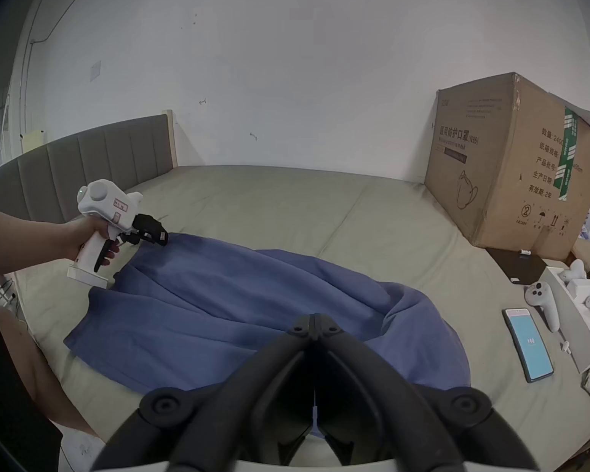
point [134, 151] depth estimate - 91.7 cm
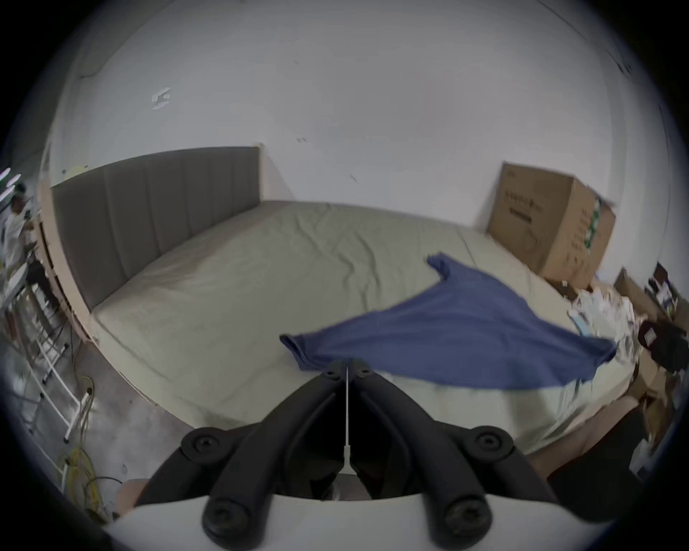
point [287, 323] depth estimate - 35.1 cm
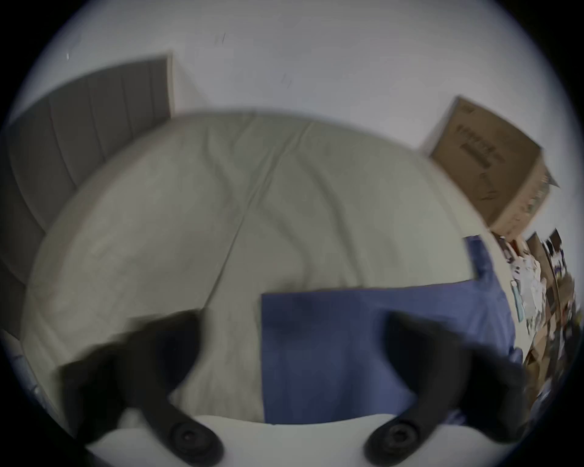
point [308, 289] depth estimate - 17.5 cm
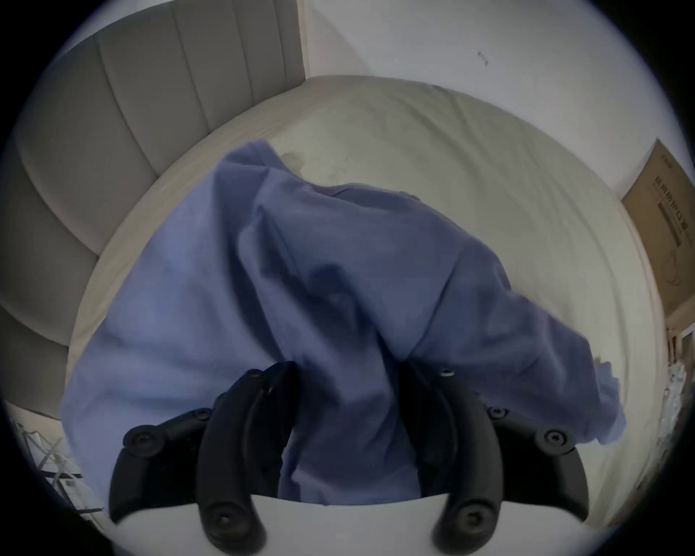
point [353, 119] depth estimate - 22.8 cm
